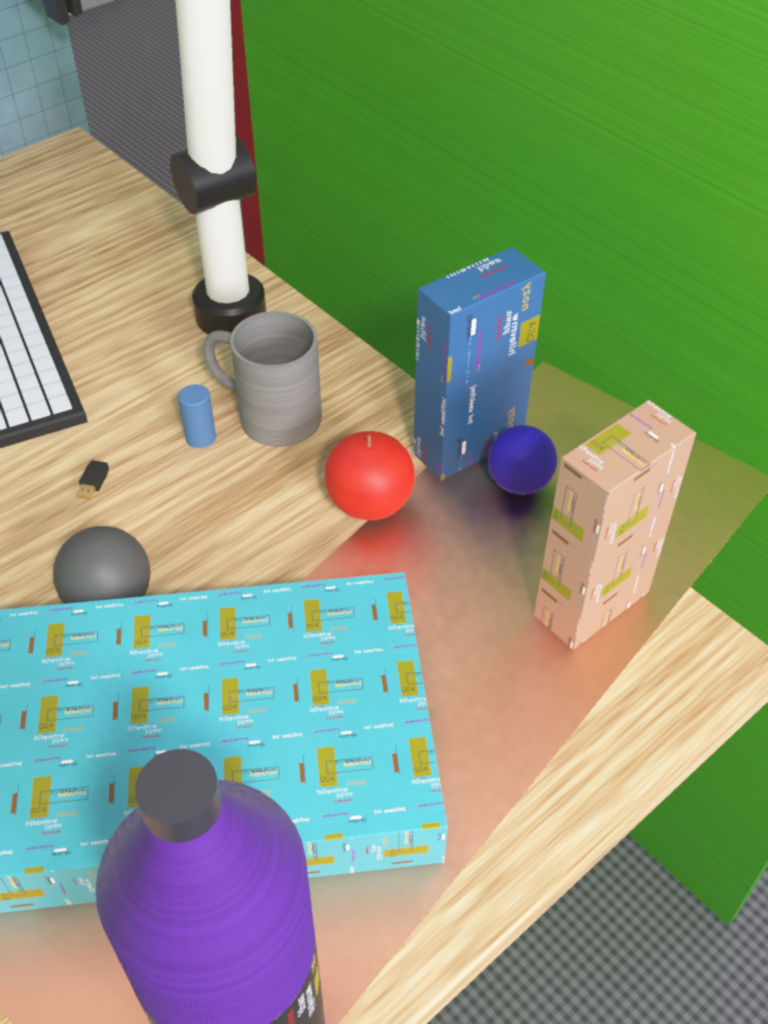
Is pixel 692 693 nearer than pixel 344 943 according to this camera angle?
No

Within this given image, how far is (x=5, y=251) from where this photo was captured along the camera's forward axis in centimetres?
111.8

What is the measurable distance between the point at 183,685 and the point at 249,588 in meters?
0.09

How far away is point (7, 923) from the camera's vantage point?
0.69 m

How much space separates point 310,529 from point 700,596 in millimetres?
310

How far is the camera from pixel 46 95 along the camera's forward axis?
125.9 cm

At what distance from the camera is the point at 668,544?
88.9cm

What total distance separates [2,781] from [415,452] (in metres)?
0.43

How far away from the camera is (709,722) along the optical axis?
2.567ft

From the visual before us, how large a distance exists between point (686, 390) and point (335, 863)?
2.119ft

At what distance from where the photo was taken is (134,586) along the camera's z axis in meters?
0.81

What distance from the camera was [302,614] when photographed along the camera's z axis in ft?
2.55

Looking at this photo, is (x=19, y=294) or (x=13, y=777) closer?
(x=13, y=777)

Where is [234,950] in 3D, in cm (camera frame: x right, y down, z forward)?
(-5.9, 17.2, 43.7)

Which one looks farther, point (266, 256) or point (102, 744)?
point (266, 256)

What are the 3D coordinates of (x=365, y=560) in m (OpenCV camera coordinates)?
(-0.015, 0.038, 0.877)

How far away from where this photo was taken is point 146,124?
3.08m

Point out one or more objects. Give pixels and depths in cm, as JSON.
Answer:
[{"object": "cylinder", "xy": [197, 415], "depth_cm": 92.9}, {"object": "ball", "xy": [101, 566], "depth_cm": 79.0}]
